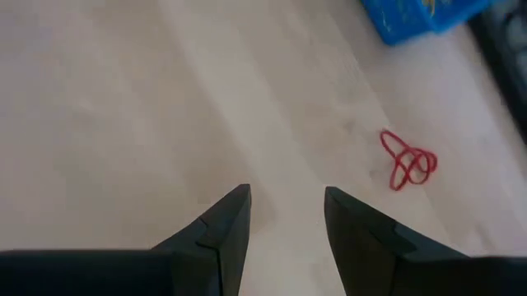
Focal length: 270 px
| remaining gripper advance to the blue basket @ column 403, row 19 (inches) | 6.1 |
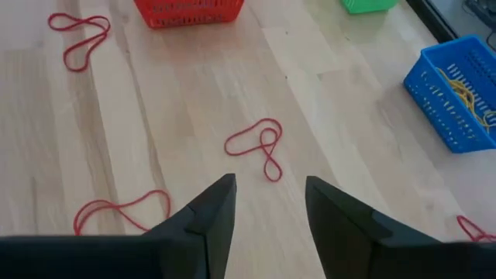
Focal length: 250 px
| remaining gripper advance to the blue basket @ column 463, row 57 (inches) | 11.7 |
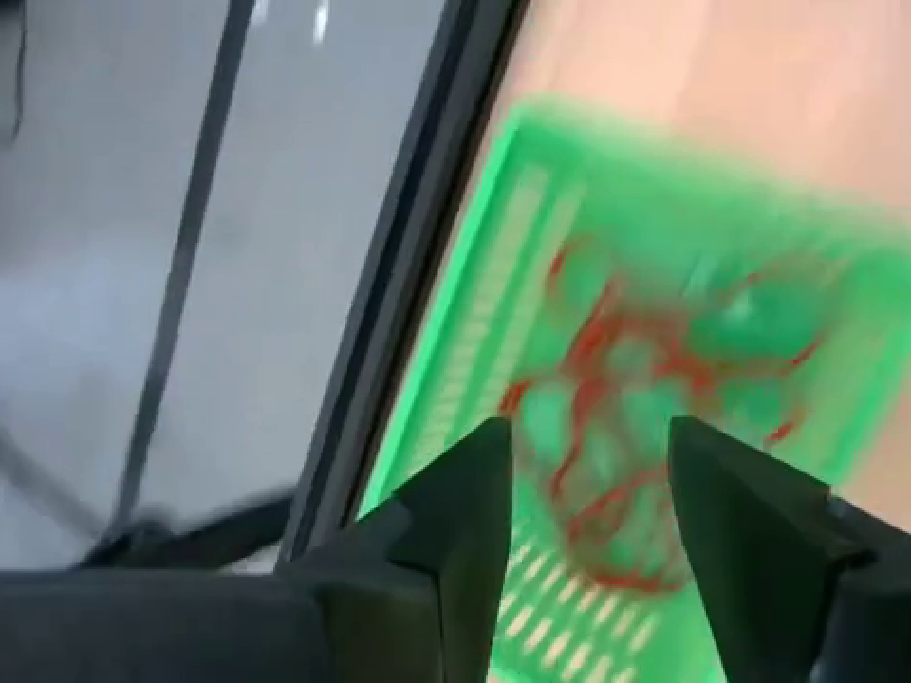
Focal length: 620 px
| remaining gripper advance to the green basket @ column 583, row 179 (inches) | 3.8 |
